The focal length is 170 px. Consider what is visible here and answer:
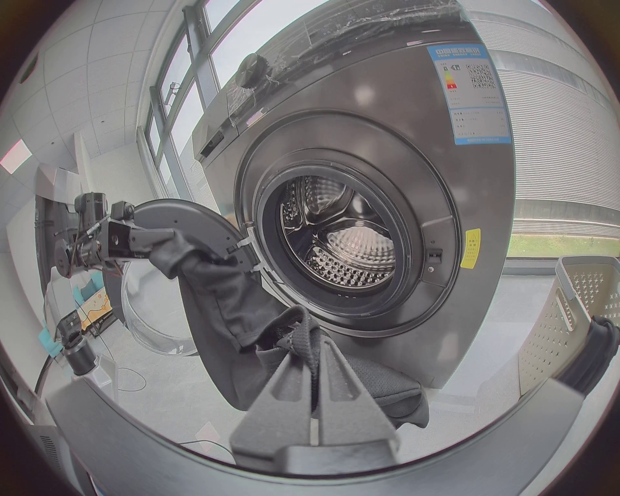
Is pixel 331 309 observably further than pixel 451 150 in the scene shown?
Yes

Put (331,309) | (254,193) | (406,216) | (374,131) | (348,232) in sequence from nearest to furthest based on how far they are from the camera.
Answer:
(374,131), (406,216), (254,193), (331,309), (348,232)

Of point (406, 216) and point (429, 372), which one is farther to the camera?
point (429, 372)

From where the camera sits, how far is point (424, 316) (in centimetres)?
24.5

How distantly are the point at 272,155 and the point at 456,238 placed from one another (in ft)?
0.981

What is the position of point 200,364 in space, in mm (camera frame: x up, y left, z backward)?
(-592, 561, -647)

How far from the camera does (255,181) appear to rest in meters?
0.312

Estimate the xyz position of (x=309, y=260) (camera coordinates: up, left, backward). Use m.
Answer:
(-0.038, 0.005, -0.503)

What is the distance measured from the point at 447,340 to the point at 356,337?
0.211m

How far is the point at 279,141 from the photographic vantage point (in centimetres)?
23.7

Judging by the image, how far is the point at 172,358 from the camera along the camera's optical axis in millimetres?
688

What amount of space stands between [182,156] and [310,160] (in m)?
2.565

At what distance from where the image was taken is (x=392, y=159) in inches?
6.73

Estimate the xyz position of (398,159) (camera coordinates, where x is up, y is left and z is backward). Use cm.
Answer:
(10.2, -10.1, -16.7)

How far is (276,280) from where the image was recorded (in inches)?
18.35

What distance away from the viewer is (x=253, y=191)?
1.080 feet

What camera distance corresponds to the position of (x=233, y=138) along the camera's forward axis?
0.888 feet

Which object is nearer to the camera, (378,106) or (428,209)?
(378,106)

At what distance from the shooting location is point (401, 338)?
29.7 cm

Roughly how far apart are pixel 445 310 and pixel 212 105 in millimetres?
592

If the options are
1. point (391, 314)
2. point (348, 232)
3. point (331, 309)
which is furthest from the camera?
point (348, 232)

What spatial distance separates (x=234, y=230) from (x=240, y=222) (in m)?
0.034

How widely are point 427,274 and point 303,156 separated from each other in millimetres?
255
